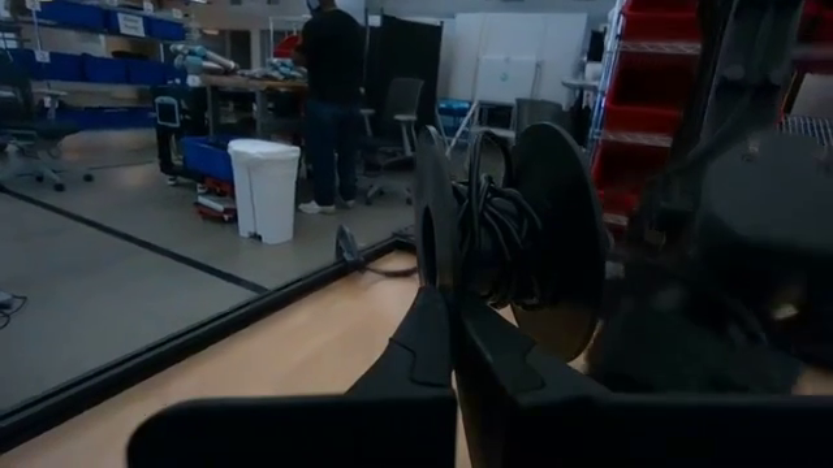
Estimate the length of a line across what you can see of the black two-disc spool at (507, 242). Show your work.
Real span ≈ 5.9 cm
Edges: (417, 246), (605, 239)
Span in the image = √((605 - 417)² + (246 - 239)²) = 188 px
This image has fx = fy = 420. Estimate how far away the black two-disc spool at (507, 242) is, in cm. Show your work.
Depth = focal length · real span / span in the image = 420 · 5.9 / 188 = 13.2 cm
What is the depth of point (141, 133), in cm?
469.2
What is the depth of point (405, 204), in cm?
386.6
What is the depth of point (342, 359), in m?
0.408
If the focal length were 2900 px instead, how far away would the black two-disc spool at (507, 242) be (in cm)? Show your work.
Depth = focal length · real span / span in the image = 2900 · 5.9 / 188 = 91.0 cm
